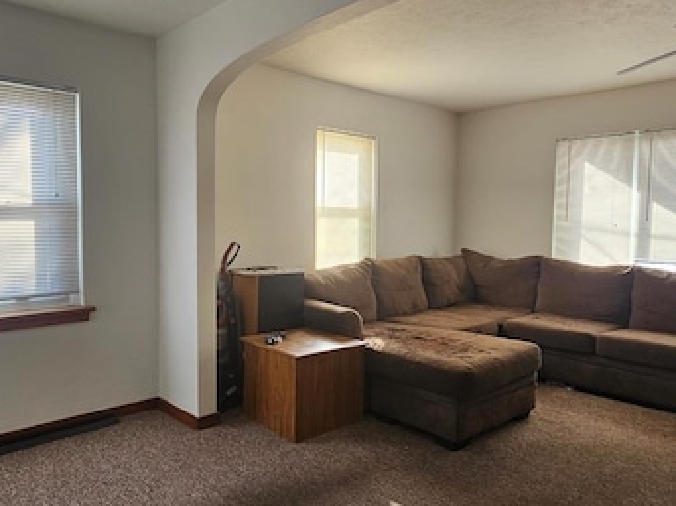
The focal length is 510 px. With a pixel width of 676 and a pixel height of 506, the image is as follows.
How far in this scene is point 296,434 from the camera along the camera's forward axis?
2.99m

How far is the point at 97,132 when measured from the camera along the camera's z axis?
2986mm

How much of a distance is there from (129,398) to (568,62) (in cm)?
408

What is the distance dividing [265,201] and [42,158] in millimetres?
1686

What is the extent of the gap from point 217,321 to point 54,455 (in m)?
1.26

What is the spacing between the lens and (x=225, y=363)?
137 inches

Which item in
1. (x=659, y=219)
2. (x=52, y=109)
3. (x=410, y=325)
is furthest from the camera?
(x=659, y=219)

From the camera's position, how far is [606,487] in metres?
2.71

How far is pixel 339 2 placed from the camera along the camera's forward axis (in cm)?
221

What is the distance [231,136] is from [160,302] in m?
1.33

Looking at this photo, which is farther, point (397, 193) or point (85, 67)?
point (397, 193)

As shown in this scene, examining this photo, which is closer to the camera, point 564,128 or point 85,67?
point 85,67

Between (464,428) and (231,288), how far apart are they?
1752 mm

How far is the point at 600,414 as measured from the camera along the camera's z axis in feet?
12.3

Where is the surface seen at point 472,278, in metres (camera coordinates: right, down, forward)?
(1.30, 0.25, 5.43)

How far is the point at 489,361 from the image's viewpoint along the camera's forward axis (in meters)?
3.17

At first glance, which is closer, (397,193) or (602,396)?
(602,396)

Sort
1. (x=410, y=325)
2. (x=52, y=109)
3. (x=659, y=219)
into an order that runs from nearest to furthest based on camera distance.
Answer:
(x=52, y=109), (x=410, y=325), (x=659, y=219)

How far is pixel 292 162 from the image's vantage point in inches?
166

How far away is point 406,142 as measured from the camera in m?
5.39

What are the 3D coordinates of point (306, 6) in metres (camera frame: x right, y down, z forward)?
(-0.17, -1.15, 2.34)

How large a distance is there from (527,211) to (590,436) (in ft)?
9.21

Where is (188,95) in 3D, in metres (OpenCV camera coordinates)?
(-0.95, -0.98, 3.03)
